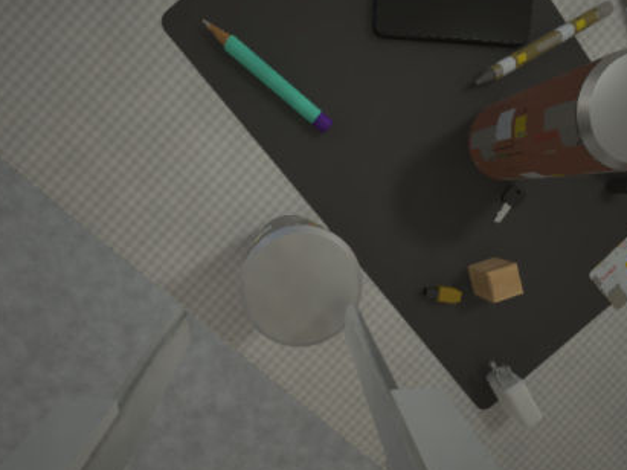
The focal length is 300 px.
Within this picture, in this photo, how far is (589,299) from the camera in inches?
13.13

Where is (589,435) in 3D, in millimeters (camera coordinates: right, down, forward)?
(296, 216, 354)

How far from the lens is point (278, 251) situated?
0.560 ft

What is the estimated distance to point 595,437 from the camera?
1.167 feet

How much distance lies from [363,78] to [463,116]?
0.102 metres

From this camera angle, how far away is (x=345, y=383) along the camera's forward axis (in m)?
0.308

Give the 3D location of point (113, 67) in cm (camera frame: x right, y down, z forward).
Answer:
(-17.3, -14.4, 24.2)

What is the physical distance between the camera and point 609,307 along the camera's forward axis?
1.109ft

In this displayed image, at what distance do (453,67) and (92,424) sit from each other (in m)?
0.348

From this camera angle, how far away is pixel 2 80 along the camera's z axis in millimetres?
231

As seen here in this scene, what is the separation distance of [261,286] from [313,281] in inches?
1.18

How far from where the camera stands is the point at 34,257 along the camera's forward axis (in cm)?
98.5

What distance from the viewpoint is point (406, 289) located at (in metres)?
0.304
